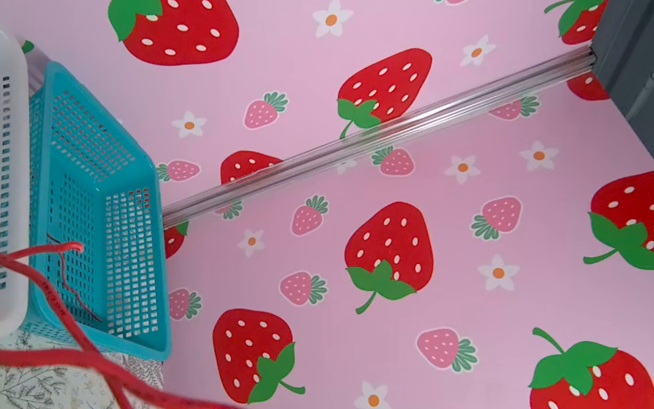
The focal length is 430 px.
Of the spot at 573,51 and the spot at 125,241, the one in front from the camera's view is the spot at 125,241.
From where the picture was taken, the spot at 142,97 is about 0.720 m away.
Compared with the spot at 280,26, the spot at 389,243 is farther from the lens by 0.150 m.
